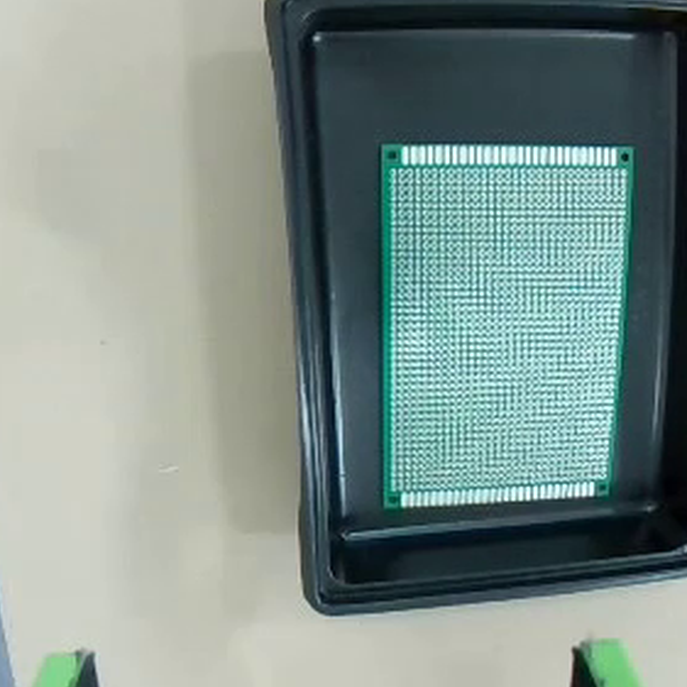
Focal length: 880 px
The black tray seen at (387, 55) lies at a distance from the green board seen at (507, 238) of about 6.7 cm.
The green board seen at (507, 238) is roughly 7.8 cm across.
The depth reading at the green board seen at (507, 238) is 26.5 cm.
